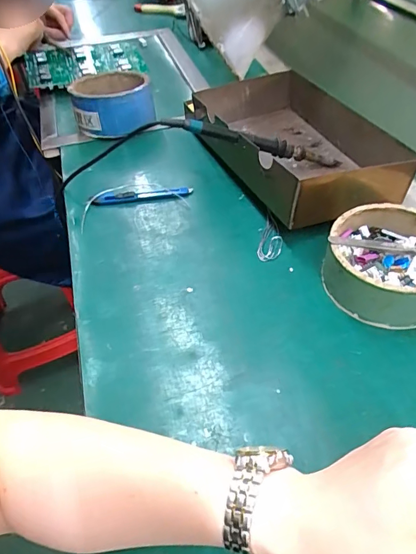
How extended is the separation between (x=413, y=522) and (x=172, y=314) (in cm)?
27.8

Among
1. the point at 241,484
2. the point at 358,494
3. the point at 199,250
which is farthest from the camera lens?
the point at 199,250

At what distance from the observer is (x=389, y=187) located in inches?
18.37

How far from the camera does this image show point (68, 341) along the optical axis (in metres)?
1.178

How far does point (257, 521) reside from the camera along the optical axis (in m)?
0.205

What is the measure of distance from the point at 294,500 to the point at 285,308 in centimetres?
22.2

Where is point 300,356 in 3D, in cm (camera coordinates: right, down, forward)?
(8.2, 7.0, 37.1)

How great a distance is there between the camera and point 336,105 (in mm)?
549

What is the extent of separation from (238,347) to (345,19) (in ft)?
4.114

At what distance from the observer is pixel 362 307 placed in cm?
37.8

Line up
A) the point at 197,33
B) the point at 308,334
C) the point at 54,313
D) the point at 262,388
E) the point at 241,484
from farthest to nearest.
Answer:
1. the point at 54,313
2. the point at 197,33
3. the point at 308,334
4. the point at 262,388
5. the point at 241,484

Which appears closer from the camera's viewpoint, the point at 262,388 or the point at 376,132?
the point at 262,388

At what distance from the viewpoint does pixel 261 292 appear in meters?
0.428

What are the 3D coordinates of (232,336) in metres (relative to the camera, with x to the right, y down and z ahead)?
(0.023, 0.056, 0.392)

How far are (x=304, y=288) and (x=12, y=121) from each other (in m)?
0.730

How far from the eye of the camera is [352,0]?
3.911ft

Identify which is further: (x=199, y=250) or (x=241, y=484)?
(x=199, y=250)

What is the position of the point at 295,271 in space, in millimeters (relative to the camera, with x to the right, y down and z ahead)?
(94, -5, 446)

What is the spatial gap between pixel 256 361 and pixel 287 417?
0.056 metres

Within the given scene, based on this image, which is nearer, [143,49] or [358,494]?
[358,494]

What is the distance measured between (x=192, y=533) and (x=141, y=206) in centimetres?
39.4

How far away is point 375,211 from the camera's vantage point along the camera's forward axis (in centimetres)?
42.7

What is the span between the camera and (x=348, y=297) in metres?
0.379
